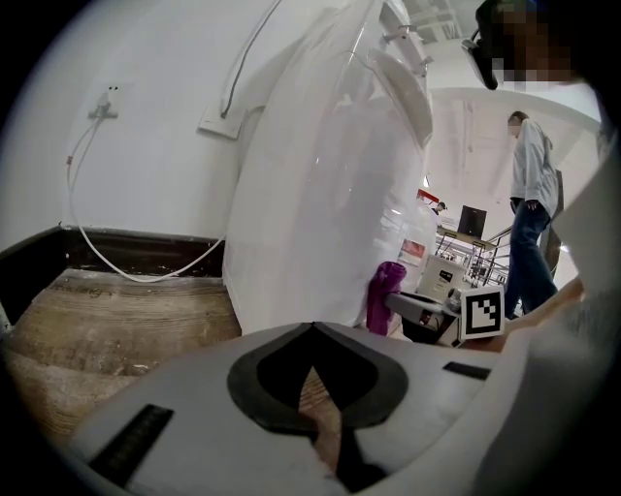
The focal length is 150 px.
Measured from the camera, the farther of the purple cloth near [384, 294] and the surface at [337, 154] is the purple cloth near [384, 294].
A string stretched from the surface at [206, 208] to the purple cloth near [384, 294] would measure 16.0 in.
The front-to-back separation from the surface at [281, 252] back to the surface at [421, 153] is 4.3 in.
The distance between the lens and the surface at [295, 156] is 4.8 in.
The surface at [434, 325] and the surface at [421, 153] sit about 12.9 in from each other.
